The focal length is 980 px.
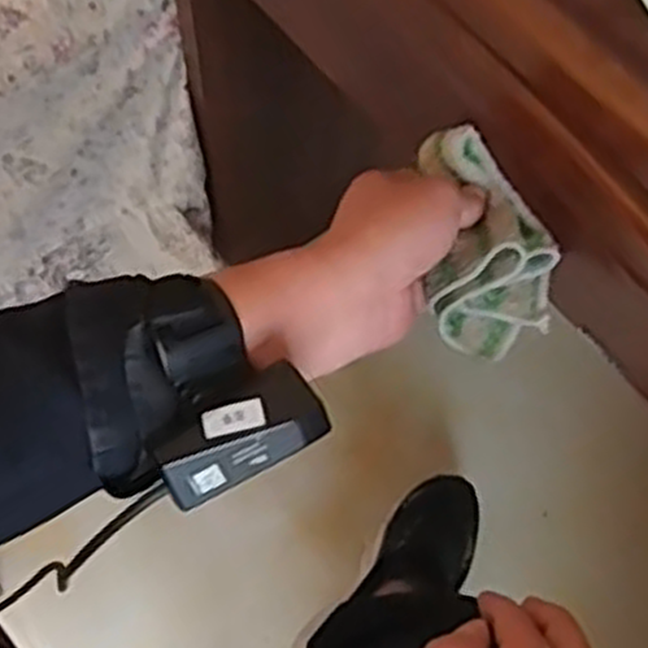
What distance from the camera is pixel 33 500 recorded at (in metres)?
0.398

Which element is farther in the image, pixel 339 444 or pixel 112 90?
pixel 339 444

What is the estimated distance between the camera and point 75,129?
842 mm

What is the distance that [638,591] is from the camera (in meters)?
1.088

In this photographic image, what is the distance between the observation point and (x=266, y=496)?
1.095m

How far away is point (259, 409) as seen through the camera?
394mm

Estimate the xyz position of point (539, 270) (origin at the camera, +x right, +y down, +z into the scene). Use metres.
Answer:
(0.112, -0.028, 0.516)

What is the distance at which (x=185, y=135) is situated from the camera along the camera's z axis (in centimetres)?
91.2

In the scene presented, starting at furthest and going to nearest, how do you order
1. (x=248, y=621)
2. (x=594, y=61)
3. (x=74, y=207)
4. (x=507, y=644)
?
(x=248, y=621)
(x=74, y=207)
(x=594, y=61)
(x=507, y=644)

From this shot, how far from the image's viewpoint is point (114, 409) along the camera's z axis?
38.6 cm

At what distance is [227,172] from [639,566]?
0.619 metres

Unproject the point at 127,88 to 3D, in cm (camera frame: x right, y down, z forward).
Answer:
(-17.2, -20.6, 84.9)

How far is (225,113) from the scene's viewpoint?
2.912 feet

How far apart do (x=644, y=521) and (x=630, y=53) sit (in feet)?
2.483

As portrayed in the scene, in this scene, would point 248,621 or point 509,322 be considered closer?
point 509,322

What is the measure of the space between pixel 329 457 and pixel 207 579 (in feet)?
0.624

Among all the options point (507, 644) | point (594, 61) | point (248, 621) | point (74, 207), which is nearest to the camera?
point (507, 644)

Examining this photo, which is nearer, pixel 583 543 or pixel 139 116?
pixel 139 116

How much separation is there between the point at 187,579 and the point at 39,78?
22.65 inches

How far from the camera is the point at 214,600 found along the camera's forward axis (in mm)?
1069

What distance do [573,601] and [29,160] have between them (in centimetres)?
73.1

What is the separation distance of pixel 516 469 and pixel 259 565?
0.321 meters

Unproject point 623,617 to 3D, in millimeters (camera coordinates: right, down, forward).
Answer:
(323, 317, 1084)
